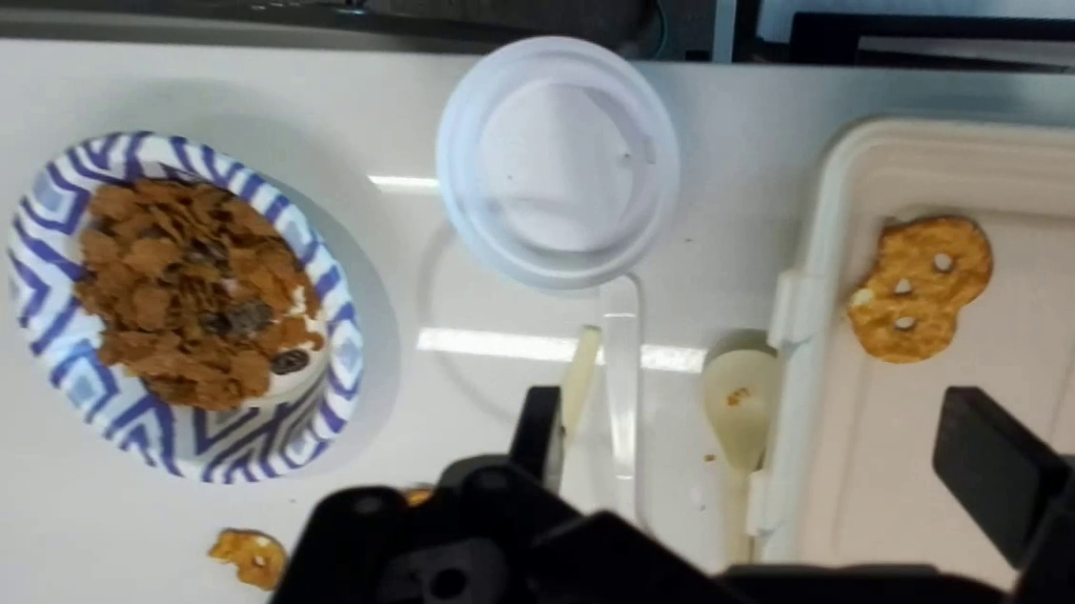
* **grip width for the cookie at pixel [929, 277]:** 4 centimetres
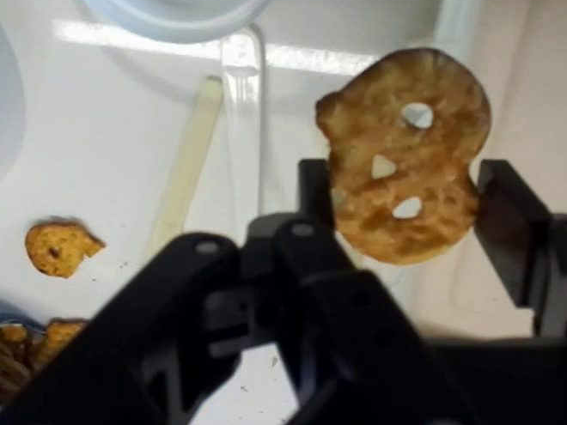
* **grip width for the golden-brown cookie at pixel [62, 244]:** 3 centimetres
